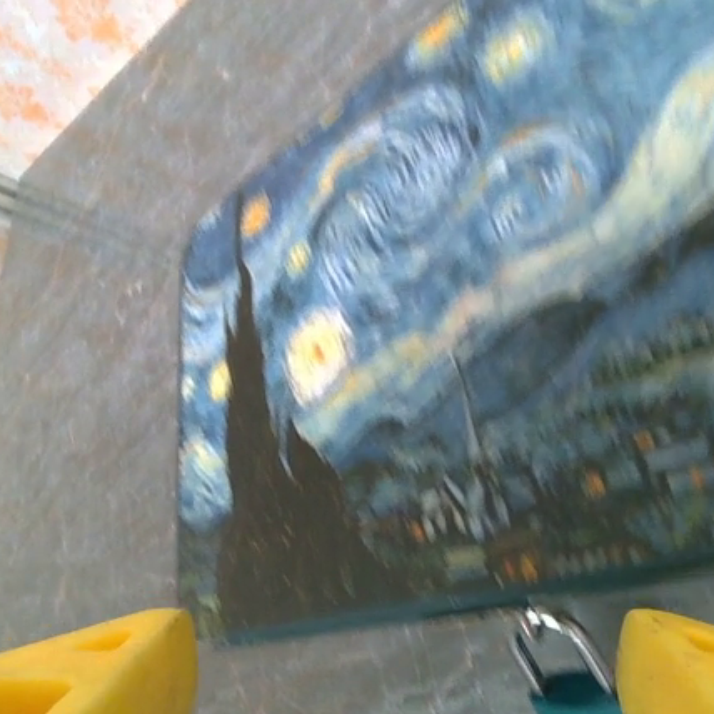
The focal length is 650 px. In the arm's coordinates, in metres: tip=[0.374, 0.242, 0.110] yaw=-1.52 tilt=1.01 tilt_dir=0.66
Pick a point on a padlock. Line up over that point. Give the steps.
Padlock: pixel (578, 708)
Where the gripper would land: (489, 635)
Offset right in the picture ≈ -0.009 m (measured parallel to the ground, though from here the point appears right of the landing spot)
Offset up in the picture ≈ -0.017 m
Picture right, in the arm's axes = (cos(yaw), sin(yaw)) = (cos(-1.52), sin(-1.52)) = (0.051, -0.999)
Picture up, in the arm's axes = (-sin(yaw), cos(yaw)) = (0.999, 0.051)
Move = offset right · picture right + offset up · picture up = -0.009 · (0.051, -0.999) + (-0.017) · (0.999, 0.051) = (-0.017, 0.008) m
New position = tip + move = (0.374, 0.242) + (-0.017, 0.008) = (0.357, 0.250) m
Length of the move = √((-0.017)² + 0.008²) = 0.019 m
Lined up before moving (within 0.02 m)? 0.019 < 0.02, so yes
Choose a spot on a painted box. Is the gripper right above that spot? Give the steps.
Painted box: pixel (568, 316)
Where the gripper would land: (489, 635)
Offset right in the picture ≈ 0.020 m
Offset up in the picture ≈ 0.051 m
Picture right, in the arm's axes = (cos(yaw), sin(yaw)) = (cos(-1.52), sin(-1.52)) = (0.051, -0.999)
Picture up, in the arm's axes = (-sin(yaw), cos(yaw)) = (0.999, 0.051)
Move = offset right · picture right + offset up · picture up = 0.020 · (0.051, -0.999) + 0.051 · (0.999, 0.051) = (0.052, -0.017) m
New position = tip + move = (0.374, 0.242) + (0.052, -0.017) = (0.426, 0.225) m
Length of the move = √(0.052² + (-0.017)²) = 0.055 m
Lined up (within 0.02 m)? 0.055 ≥ 0.02, so no
